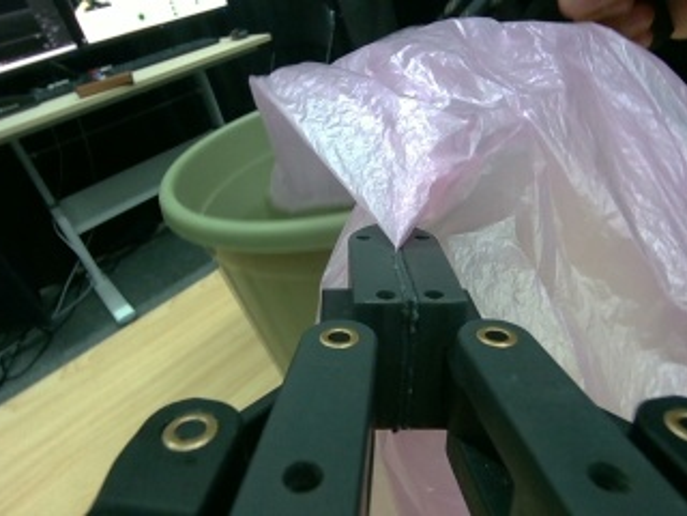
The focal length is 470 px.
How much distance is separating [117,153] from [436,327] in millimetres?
2120

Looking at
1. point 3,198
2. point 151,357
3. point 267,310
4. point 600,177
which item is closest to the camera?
point 600,177

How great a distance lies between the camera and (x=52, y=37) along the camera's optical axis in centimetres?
162.3

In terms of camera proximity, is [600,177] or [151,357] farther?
[151,357]

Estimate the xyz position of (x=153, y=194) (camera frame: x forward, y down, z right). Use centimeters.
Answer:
(200.0, -27.1, -81.0)

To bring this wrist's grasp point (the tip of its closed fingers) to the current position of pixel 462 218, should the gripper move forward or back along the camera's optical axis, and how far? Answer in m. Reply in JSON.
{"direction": "forward", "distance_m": 0.032}

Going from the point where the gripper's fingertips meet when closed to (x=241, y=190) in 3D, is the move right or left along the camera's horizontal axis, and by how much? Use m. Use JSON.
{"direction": "left", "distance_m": 0.083}

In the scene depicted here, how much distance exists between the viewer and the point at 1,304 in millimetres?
1525

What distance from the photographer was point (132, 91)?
4.645 ft

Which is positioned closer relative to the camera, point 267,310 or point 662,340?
point 662,340

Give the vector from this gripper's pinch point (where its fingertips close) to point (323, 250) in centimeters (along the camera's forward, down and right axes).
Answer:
(7.7, -1.1, -2.0)

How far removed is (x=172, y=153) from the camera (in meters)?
2.05

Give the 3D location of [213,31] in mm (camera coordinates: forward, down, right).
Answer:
(1882, -915, -523)

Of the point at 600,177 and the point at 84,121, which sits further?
the point at 84,121

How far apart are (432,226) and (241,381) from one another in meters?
0.31

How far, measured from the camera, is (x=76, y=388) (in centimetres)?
44.4

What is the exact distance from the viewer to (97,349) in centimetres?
48.7

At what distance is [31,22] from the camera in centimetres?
157.9

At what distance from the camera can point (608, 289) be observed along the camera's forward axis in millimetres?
138

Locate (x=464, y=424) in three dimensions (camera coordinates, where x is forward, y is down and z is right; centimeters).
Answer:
(7.7, 2.8, 2.0)

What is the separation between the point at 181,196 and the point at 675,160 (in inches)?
8.87

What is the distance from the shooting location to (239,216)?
1.053 ft

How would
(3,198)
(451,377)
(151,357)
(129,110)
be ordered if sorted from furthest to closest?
(129,110), (3,198), (151,357), (451,377)

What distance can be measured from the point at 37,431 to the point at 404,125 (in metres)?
0.43

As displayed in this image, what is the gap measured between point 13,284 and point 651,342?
1.76 m

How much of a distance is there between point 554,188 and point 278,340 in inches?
6.42

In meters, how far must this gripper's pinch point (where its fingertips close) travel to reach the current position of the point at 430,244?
0.01
